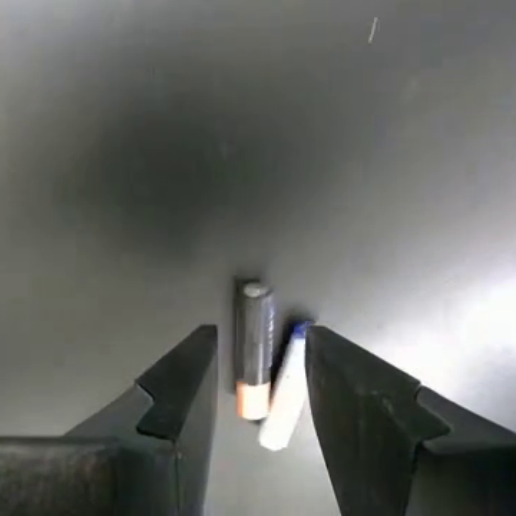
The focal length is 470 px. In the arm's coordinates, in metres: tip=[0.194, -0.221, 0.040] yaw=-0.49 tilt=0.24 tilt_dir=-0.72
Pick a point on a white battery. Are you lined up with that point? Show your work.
White battery: at (284, 390)
Going straight down, the gripper lands at: (221, 277)
Error right in the picture: about 0.020 m
Error up in the picture: about -0.042 m
Picture right, in the arm's axes = (cos(yaw), sin(yaw)) = (cos(-0.49), sin(-0.49)) = (0.882, -0.471)
Picture up, in the arm's axes = (-sin(yaw), cos(yaw)) = (0.471, 0.882)
Move = error right * picture right + error up * picture up = 0.020 * (0.882, -0.471) + (-0.042) * (0.471, 0.882) = (-0.002, -0.046) m
Target = tip + move = (0.194, -0.221) + (-0.002, -0.046) = (0.192, -0.267) m
Distance to move = sqrt((-0.002)^2 + (-0.046)^2) = 0.046 m
Lined up (within 0.02 m)? 0.046 >= 0.02, so no
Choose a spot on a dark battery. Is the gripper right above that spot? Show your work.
Dark battery: at (254, 344)
Going straight down, the gripper lands at: (221, 277)
Error right in the picture: about 0.010 m
Error up in the picture: about -0.022 m
Picture right, in the arm's axes = (cos(yaw), sin(yaw)) = (cos(-0.49), sin(-0.49)) = (0.882, -0.471)
Picture up, in the arm's axes = (-sin(yaw), cos(yaw)) = (0.471, 0.882)
Move = error right * picture right + error up * picture up = 0.010 * (0.882, -0.471) + (-0.022) * (0.471, 0.882) = (-0.002, -0.024) m
Target = tip + move = (0.194, -0.221) + (-0.002, -0.024) = (0.192, -0.245) m
Distance to move = sqrt((-0.002)^2 + (-0.024)^2) = 0.024 m
Lined up (within 0.02 m)? 0.024 >= 0.02, so no
